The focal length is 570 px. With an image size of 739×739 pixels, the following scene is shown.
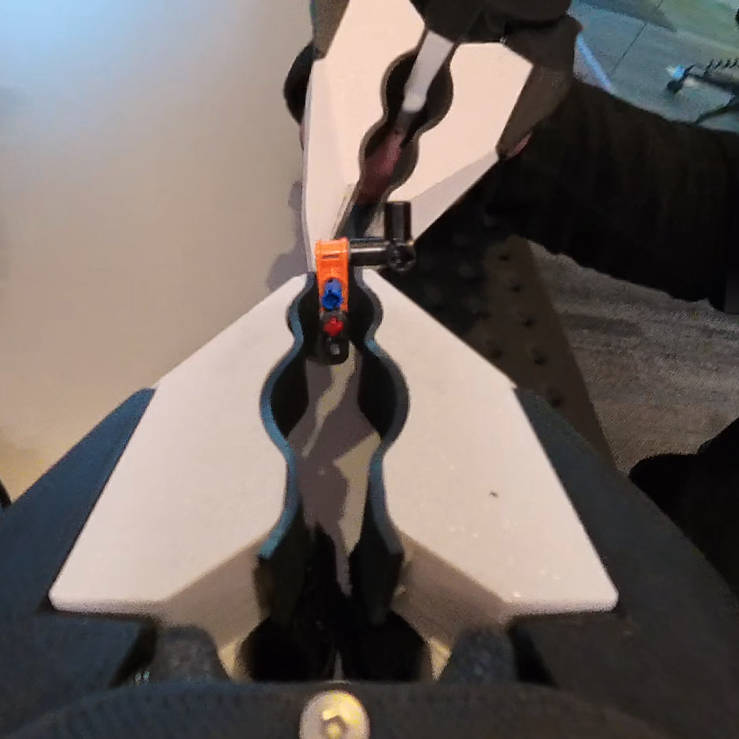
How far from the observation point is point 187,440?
0.083m

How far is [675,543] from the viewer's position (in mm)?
73

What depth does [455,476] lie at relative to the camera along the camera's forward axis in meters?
0.080

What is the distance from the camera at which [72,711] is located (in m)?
0.051

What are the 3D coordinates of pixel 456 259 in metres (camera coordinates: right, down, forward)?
(0.042, -0.055, 0.282)

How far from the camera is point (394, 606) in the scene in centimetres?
7.7

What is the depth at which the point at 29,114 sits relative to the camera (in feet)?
0.870

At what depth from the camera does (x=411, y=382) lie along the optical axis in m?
0.096

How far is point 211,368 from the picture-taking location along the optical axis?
0.098m

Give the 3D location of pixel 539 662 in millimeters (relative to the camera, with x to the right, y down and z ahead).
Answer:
(17, 30, 62)

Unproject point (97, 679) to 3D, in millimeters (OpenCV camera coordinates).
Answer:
(-27, 31, 57)

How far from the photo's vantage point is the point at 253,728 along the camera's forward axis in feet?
0.166
